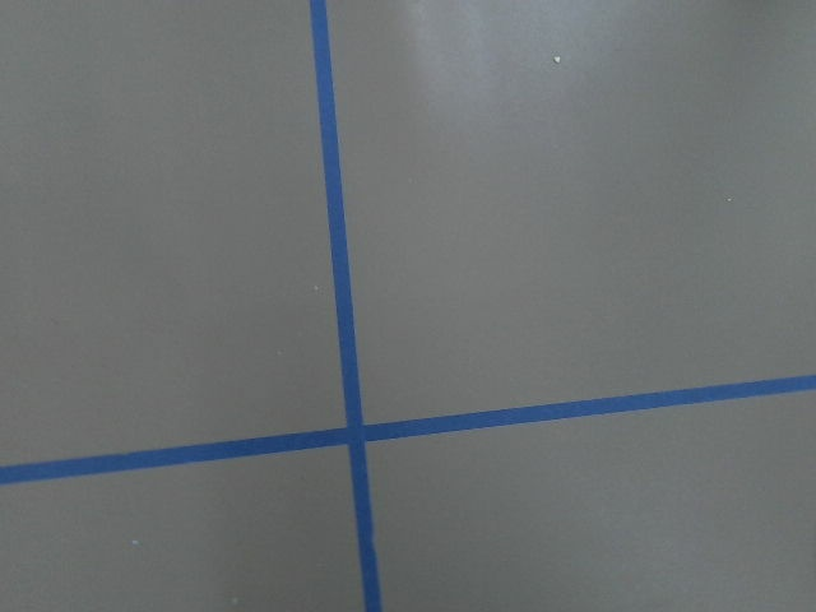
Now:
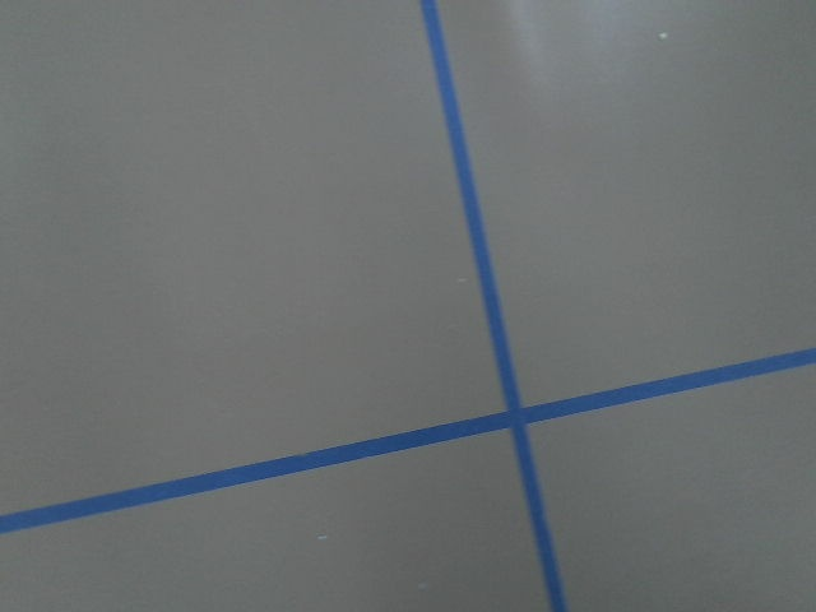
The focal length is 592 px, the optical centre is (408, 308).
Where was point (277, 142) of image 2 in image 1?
[135, 123]
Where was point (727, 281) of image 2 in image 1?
[593, 316]
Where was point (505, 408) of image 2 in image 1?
[346, 424]
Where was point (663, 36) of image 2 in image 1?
[558, 59]
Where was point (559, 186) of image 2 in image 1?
[430, 202]
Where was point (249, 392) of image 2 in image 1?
[75, 382]
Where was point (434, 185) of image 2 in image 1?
[298, 187]
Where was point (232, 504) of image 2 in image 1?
[44, 497]
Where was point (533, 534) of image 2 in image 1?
[361, 556]
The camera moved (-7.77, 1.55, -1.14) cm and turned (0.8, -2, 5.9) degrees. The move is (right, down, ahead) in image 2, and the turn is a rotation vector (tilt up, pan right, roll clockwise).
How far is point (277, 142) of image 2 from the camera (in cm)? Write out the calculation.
Match in image 1: (135, 123)
Lens distortion: small
Without the rotation = (135, 123) rotated by (-0.8, 2, -5.9) degrees = (144, 162)
Disparity in x = 144 - 277 = -133 px
Pixels from centre = 144 - 408 = -264 px
Depth = (focal length * move right - pixels from centre * move ahead) / disparity = (592 * (-7.77) - (-264) * (-1.14)) / (-133) = (-4599.84 - 300.96) / (-133) = -4900.8 / (-133) = 36.8 cm
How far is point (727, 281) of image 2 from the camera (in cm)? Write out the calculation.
Match in image 1: (593, 316)
Lens distortion: small
Without the rotation = (593, 316) rotated by (-0.8, 2, -5.9) degrees = (616, 304)
Disparity in x = 616 - 727 = -111 px
Pixels from centre = 616 - 408 = 208 px
Depth = (focal length * move right - pixels from centre * move ahead) / disparity = (592 * (-7.77) - 208 * (-1.14)) / (-111) = (-4599.84 - (-237.12)) / (-111) = -4362.72 / (-111) = 39.3 cm
